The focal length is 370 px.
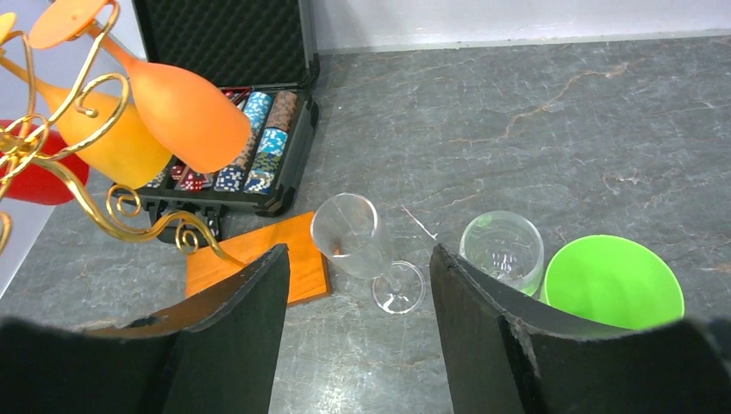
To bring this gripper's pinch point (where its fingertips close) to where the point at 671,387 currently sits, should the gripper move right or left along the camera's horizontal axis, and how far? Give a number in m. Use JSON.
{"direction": "right", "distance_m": 0.033}

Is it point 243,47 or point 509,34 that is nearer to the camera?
point 509,34

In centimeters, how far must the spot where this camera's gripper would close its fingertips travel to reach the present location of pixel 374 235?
12.9

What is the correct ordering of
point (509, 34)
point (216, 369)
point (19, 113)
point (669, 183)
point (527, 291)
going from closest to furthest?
1. point (216, 369)
2. point (527, 291)
3. point (669, 183)
4. point (509, 34)
5. point (19, 113)

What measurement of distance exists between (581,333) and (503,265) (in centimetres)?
25.2

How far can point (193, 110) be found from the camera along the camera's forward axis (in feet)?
1.123

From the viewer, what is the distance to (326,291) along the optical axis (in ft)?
1.550

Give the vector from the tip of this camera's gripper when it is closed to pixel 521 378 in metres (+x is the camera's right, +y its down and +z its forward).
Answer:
(0.029, 0.013, -0.085)

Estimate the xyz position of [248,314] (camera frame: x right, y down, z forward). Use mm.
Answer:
(-29, 27, 94)

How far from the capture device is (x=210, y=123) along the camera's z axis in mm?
356

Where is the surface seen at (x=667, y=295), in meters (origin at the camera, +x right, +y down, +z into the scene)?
(0.204, 0.058, 0.248)

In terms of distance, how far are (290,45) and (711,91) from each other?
0.573 metres

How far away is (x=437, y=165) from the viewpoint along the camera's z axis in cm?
52.5

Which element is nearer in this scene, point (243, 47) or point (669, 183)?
point (669, 183)

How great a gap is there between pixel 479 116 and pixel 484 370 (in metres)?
0.505

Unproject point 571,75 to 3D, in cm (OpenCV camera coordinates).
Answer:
(29.5, -18.8, 52.3)

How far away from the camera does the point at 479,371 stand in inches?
3.42

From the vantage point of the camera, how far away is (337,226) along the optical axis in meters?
0.310

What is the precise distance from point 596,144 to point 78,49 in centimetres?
102.0

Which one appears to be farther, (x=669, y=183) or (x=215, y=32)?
(x=215, y=32)

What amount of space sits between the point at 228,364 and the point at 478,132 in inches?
19.94

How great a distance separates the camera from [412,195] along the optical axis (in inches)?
20.31

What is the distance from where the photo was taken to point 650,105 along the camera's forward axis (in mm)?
472

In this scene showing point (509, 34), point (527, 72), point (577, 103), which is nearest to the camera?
point (577, 103)

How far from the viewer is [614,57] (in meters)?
0.516

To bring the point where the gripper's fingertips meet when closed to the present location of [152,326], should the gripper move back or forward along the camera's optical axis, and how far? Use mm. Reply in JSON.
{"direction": "back", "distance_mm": 81}

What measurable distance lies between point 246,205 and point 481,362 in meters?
0.487
